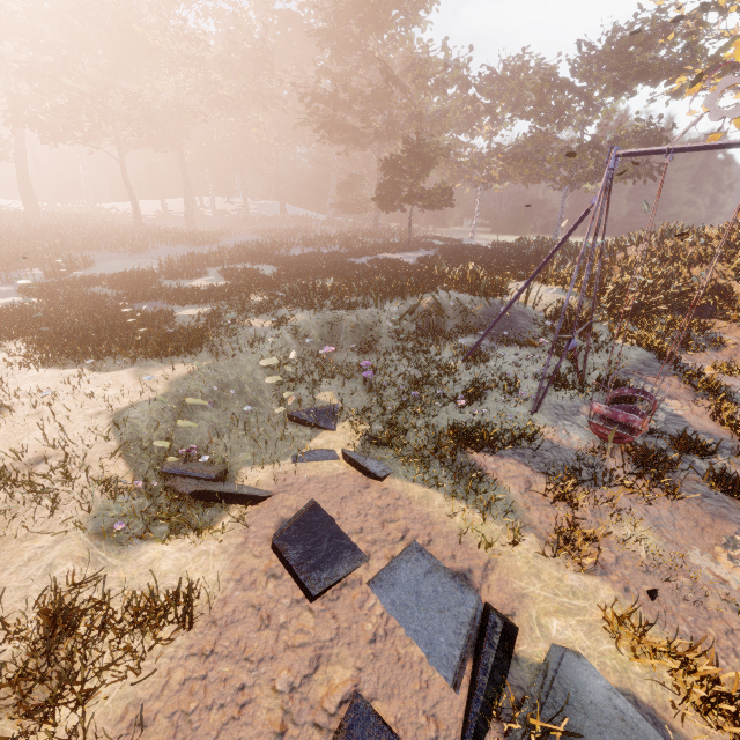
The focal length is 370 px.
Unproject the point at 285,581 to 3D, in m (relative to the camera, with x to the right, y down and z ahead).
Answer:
(-1.29, 3.19, 5.60)

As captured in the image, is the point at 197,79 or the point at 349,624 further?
the point at 197,79

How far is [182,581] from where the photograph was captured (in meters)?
5.63

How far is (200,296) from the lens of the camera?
1733 centimetres

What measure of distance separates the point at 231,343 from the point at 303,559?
7.17m

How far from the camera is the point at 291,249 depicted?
121ft

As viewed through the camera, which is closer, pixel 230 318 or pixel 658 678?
pixel 658 678

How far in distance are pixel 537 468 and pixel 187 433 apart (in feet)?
26.6

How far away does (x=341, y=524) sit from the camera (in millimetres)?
6578

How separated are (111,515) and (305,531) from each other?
3.33 meters

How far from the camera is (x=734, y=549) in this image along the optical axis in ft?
20.9

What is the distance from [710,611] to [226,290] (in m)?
19.2

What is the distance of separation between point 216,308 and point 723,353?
19636mm

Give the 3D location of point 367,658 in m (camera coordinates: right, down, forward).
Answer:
(-0.04, 3.62, 4.64)

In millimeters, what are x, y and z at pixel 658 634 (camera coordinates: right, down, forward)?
(3795, 3475, 4867)

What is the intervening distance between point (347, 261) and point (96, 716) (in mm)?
25244

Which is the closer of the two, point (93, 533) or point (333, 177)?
point (93, 533)

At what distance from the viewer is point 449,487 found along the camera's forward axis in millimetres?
7395

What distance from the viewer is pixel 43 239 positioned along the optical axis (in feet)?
103

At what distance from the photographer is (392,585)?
5.48 m

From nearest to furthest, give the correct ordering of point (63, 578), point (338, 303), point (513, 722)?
point (513, 722), point (63, 578), point (338, 303)

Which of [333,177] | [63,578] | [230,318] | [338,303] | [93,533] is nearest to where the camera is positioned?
[63,578]

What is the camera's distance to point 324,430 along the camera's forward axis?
9.28 meters
